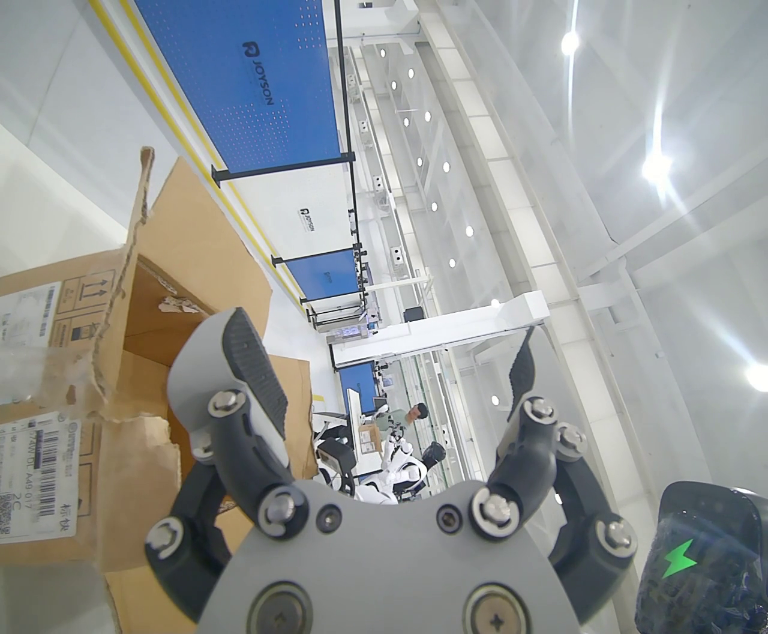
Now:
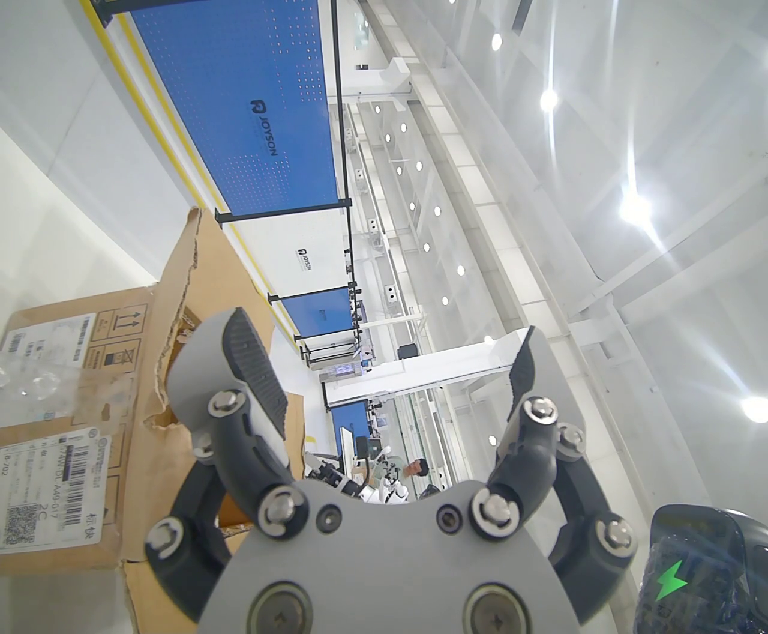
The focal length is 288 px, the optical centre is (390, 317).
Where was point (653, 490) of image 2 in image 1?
[650, 452]
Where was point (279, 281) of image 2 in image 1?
[282, 243]
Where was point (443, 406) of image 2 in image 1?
[448, 368]
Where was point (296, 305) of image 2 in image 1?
[301, 268]
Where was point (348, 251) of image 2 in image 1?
[352, 211]
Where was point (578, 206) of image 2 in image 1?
[596, 162]
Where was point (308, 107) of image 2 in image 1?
[305, 48]
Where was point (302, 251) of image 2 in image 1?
[305, 210]
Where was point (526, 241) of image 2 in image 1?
[539, 200]
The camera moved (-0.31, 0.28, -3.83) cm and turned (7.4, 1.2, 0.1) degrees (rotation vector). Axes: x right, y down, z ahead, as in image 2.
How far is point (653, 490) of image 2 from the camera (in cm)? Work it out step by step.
Same point in image 1: (650, 452)
Lens distortion: too large to triangulate
Estimated depth ≈ 411.0 cm
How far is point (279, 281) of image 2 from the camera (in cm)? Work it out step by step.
Same point in image 1: (282, 243)
Lens distortion: small
Without the rotation = (282, 243) rotated by (-7.4, -1.2, -0.1) degrees = (278, 281)
Disparity in x = 278 - 279 = -1 px, too small to triangulate
Estimated depth ≈ 334.7 cm
